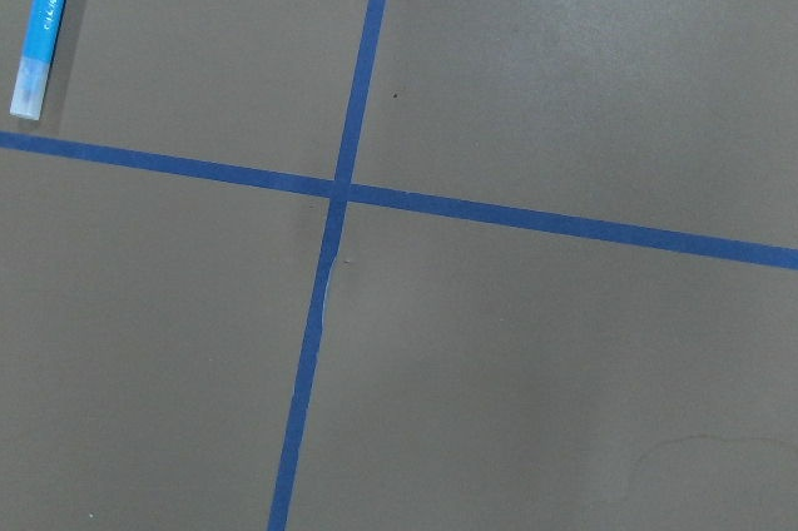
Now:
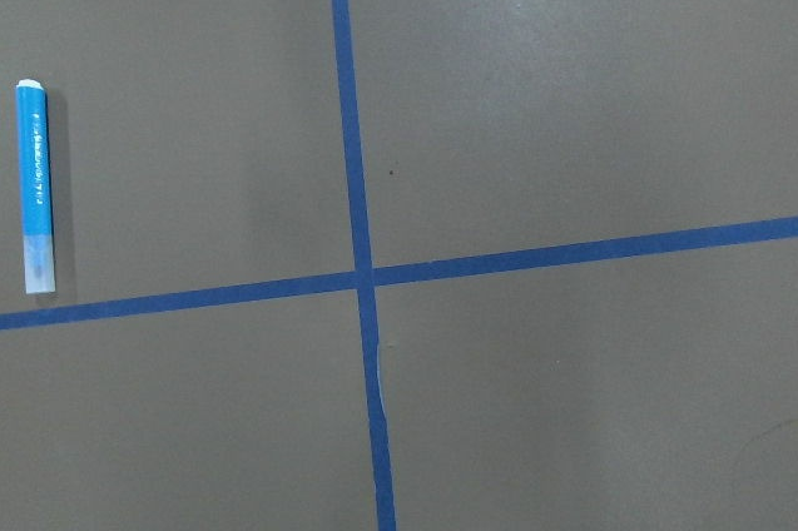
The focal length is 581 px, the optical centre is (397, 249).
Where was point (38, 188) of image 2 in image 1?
[48, 14]
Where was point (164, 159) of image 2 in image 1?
[179, 21]
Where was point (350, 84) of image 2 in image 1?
out of view
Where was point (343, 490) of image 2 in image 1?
[262, 384]
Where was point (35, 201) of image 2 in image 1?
[43, 25]
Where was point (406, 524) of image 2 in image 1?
[312, 432]
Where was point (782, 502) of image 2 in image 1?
[670, 508]
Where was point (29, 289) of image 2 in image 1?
[13, 110]
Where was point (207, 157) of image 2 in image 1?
[222, 30]
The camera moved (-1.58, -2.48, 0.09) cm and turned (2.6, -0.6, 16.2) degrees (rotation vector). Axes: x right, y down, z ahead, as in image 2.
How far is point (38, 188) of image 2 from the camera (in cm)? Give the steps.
In image 1: (48, 14)
Lens distortion: small
Without the rotation = (48, 14) rotated by (-2.6, 0.6, -16.2) degrees = (14, 148)
Parallax in y = 148 - 188 = -40 px
Pixels from centre = 148 - 249 = -101 px
Depth = (focal length × move down - pixels from centre × move ahead) / parallax = (581 × (-2.48) - (-101) × 0.09) / (-40) = (-1440.88 - (-9.09)) / (-40) = -1431.79 / (-40) = 35.8 cm
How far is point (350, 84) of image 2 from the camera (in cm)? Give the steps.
In image 1: out of view, so can't triangulate
Depth by eye ≈ 33.2 cm
